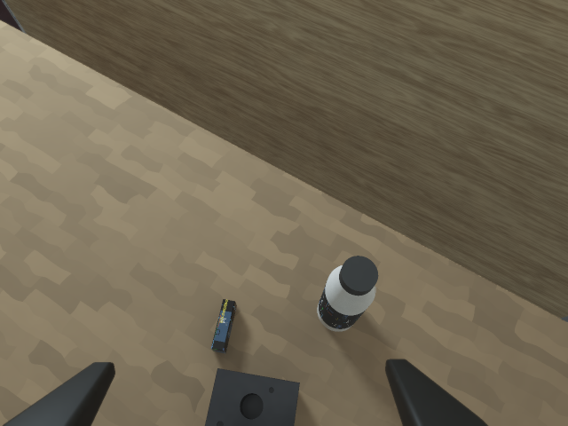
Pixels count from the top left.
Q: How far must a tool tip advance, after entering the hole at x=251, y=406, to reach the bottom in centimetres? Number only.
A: 2.8
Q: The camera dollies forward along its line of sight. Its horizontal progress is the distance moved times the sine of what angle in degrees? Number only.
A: 26
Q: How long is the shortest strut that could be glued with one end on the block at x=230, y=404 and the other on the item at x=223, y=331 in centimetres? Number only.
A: 2.1
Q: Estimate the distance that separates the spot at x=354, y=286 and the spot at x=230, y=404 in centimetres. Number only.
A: 14.7
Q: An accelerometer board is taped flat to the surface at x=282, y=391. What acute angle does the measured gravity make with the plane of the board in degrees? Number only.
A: 90
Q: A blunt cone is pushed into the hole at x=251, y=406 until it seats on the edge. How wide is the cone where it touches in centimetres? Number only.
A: 2.0
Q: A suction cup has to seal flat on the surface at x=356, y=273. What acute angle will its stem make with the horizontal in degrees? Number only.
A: 90
